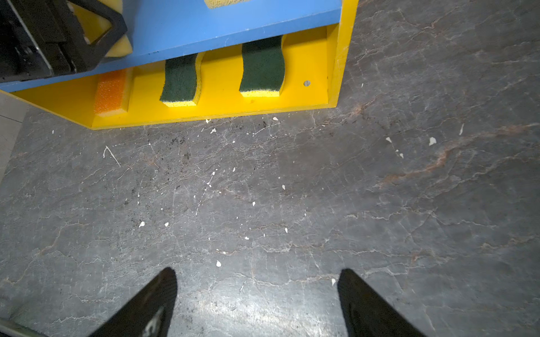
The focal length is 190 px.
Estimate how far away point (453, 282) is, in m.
0.203
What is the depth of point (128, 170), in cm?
36.9
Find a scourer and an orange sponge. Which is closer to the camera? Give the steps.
Scourer: at (263, 76), depth ~ 29.1 cm
Orange sponge: at (113, 91), depth ~ 38.8 cm
Compare the depths: 29.1 < 38.8
Answer: scourer
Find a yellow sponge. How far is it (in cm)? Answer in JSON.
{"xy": [96, 25], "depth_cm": 19.0}
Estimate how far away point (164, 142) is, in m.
0.361
